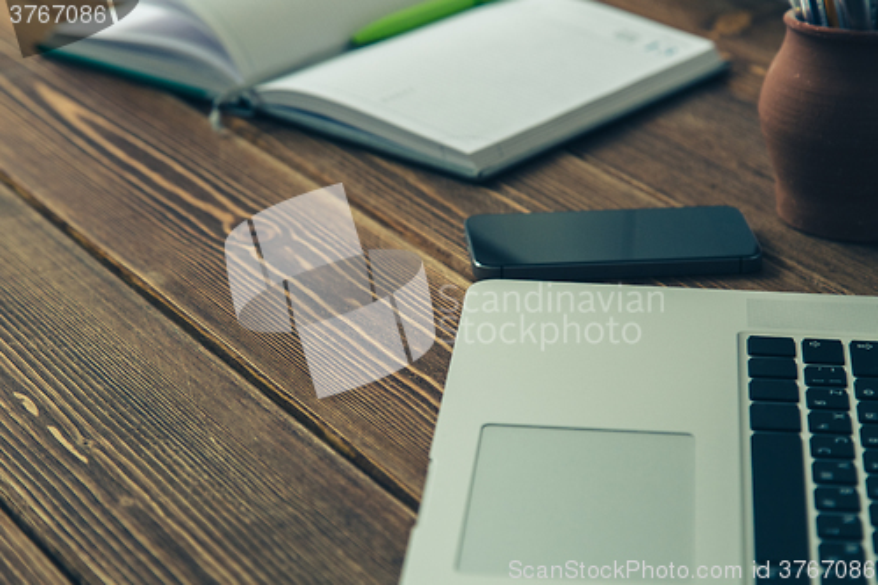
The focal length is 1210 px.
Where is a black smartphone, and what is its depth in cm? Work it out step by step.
Location: (613, 245)
Edge pixels: (469, 245), (757, 245)
Apparent size = 757 - 469 = 288 px
Physical size ≈ 12.4 cm
Distance from the camera = focal length · physical size / apparent size = 1210 · 12.4 / 288 = 52.1 cm
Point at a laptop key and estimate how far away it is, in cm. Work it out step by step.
Location: (778, 498)
Edge pixels: (775, 433), (782, 559)
Apparent size = √((782 - 775)² + (559 - 433)²) = 126 px
Physical size ≈ 4.1 cm
Distance from the camera = focal length · physical size / apparent size = 1210 · 4.1 / 126 = 39.4 cm
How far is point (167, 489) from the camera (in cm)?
42.7
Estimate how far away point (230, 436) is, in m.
0.45
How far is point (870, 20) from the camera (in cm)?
48.9
